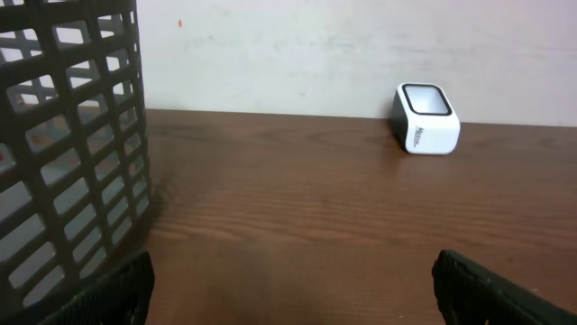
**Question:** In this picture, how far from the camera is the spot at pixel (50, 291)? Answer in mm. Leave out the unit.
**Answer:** 188

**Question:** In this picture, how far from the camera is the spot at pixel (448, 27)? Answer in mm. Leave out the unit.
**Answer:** 533

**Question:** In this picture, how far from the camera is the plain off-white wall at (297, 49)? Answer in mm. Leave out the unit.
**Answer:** 555

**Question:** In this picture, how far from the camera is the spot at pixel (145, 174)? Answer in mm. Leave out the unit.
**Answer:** 282

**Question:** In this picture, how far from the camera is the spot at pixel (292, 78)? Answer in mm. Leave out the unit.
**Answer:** 584

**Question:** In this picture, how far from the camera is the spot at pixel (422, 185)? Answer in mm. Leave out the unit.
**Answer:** 423

